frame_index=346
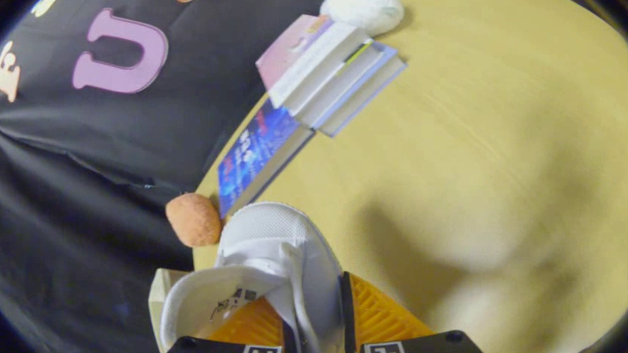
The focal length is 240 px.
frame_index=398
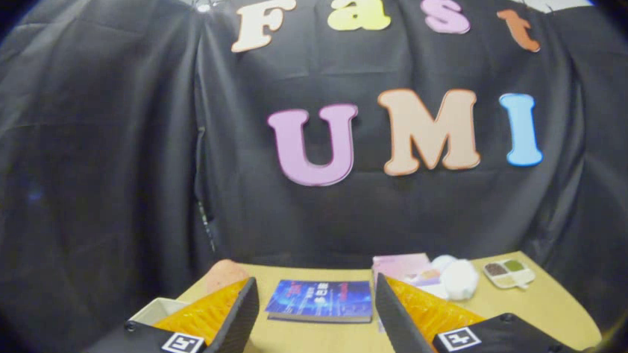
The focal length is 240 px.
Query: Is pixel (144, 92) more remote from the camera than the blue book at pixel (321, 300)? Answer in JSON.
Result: {"answer": true}
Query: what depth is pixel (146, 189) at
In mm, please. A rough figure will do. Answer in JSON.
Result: {"answer_mm": 685}
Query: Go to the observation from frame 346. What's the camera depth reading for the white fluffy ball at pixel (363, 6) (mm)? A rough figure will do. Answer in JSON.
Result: {"answer_mm": 278}
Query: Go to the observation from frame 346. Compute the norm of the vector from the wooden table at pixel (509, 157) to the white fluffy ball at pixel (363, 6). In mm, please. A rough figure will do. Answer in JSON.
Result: {"answer_mm": 312}
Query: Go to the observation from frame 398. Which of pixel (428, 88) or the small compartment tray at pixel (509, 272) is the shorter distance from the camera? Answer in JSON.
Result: {"answer": "small compartment tray at pixel (509, 272)"}
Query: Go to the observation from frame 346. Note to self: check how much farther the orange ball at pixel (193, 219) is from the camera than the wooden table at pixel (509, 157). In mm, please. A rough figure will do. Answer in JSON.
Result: {"answer_mm": 312}
